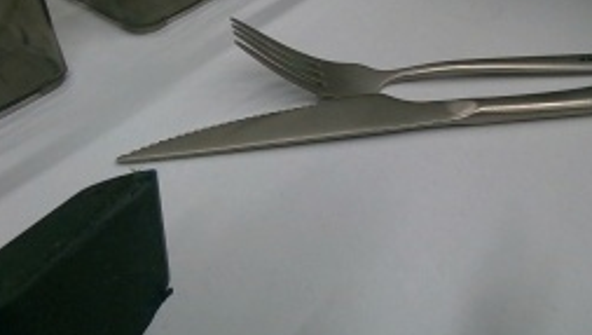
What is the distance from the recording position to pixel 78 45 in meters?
0.216

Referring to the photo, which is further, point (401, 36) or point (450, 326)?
point (401, 36)

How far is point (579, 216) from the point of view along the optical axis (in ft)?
0.537

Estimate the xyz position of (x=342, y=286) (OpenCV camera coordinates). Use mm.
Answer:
(14, 34, 146)

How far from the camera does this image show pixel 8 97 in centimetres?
18.5

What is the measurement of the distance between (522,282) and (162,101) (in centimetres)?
14.0

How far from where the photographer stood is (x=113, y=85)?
201mm

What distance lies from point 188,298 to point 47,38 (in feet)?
0.350

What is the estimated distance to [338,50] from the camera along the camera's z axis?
22.1 centimetres

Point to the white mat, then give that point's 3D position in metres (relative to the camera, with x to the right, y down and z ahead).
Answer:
[525, 284], at (0.070, 0.036, 0.147)

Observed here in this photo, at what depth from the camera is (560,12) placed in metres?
0.252

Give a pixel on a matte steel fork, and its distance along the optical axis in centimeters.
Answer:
[387,73], 20.6 centimeters

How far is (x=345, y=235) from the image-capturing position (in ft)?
0.518

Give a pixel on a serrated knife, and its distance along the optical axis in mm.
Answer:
(398, 118), 189 mm

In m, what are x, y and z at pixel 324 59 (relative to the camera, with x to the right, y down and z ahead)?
(0.013, -0.046, 0.217)

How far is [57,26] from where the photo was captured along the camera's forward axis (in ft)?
0.733

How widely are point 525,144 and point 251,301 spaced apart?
119mm

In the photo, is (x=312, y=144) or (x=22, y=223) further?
(x=312, y=144)

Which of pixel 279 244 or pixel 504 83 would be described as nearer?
pixel 279 244

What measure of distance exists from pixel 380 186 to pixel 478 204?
0.034 metres
